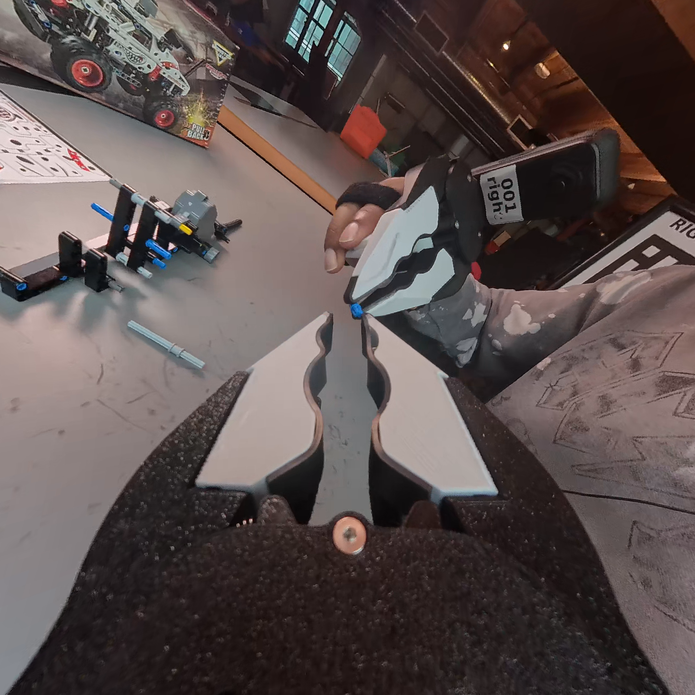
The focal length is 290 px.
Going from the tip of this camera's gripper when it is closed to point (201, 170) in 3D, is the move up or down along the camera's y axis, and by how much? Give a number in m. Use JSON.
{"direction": "up", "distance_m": 0.240}

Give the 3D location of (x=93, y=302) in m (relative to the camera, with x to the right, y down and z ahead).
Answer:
(-0.169, -0.030, 0.193)

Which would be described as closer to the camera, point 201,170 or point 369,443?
point 369,443

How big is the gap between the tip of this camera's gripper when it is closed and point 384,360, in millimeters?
55

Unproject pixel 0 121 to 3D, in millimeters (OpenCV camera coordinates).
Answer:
(-294, -192, 247)

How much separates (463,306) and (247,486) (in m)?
0.38

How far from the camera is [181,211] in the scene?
0.815 feet

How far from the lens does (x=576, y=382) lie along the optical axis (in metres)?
0.28

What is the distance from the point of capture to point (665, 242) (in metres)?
0.58

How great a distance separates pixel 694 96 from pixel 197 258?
467.2 centimetres

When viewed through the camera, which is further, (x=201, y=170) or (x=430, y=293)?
(x=201, y=170)

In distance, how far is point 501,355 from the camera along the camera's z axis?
1.336 ft

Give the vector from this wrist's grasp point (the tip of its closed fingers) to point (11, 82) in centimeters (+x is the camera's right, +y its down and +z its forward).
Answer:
(-33.5, -24.9, 13.8)

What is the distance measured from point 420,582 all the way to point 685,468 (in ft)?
0.84

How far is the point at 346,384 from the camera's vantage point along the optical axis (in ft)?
0.98

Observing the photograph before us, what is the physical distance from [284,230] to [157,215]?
282mm

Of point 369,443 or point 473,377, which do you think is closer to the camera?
point 369,443

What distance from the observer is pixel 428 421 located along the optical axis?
7.9 centimetres

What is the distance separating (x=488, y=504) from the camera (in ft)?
0.20

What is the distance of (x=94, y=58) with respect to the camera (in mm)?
331

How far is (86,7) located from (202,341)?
1.282ft

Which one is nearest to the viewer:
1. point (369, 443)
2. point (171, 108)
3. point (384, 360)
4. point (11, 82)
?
point (384, 360)

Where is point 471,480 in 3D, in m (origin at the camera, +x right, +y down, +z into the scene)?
(0.028, 0.030, 0.065)

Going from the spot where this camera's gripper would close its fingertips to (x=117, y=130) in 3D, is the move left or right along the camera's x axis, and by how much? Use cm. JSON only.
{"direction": "left", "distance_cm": 27.8}

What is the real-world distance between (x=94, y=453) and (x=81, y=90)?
17.73 inches

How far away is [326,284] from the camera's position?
0.42m

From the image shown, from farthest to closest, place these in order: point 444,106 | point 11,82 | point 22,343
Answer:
point 444,106, point 11,82, point 22,343
